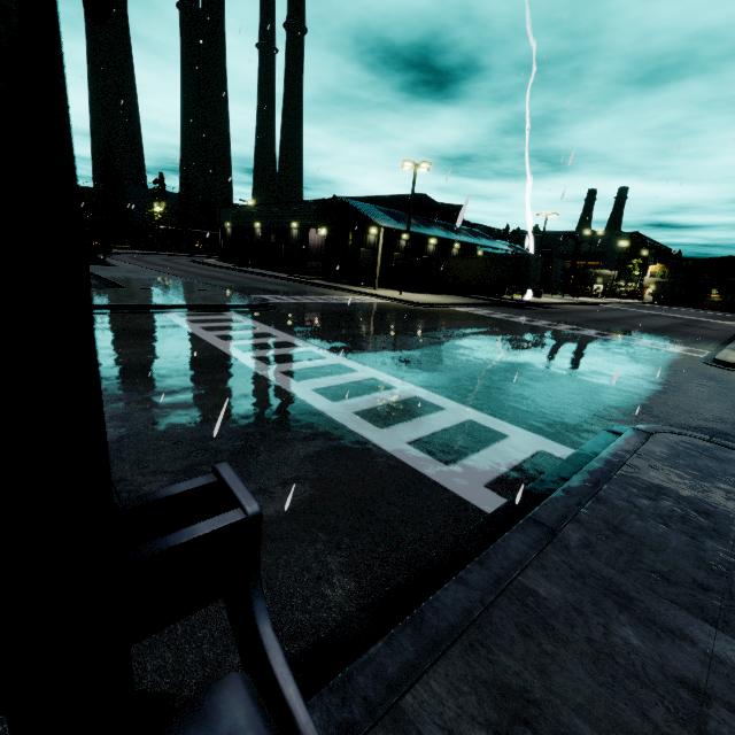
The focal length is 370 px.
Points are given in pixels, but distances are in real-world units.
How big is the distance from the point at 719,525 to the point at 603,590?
229 cm

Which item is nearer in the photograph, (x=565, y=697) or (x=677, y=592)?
(x=565, y=697)

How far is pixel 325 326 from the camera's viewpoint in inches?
597

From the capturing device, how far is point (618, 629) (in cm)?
283

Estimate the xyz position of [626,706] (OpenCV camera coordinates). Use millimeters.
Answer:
(1635, 2143, 2320)

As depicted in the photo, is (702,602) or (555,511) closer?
(702,602)

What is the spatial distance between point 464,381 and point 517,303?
28705 millimetres

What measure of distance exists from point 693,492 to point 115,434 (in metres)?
8.07

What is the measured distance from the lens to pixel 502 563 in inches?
131

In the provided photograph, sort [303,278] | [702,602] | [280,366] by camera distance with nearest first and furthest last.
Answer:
1. [702,602]
2. [280,366]
3. [303,278]

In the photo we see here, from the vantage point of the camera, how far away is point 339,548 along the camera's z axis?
146 inches

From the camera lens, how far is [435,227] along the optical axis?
39.9 meters

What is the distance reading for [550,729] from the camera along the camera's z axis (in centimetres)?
216

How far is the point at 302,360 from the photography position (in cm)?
1010

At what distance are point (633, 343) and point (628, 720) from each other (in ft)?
68.2

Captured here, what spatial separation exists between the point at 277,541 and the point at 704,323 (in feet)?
158

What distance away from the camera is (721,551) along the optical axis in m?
3.81

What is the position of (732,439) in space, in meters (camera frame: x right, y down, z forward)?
(7.51, 1.48, 7.57)

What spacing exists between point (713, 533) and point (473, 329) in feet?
49.0

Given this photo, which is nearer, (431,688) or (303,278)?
(431,688)

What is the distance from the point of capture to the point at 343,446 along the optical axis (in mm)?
5715

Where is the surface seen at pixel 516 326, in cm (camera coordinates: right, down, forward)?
(842, -231, 2080)

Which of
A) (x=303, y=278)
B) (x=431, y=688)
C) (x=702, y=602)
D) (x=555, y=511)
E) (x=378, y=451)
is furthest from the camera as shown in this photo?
(x=303, y=278)
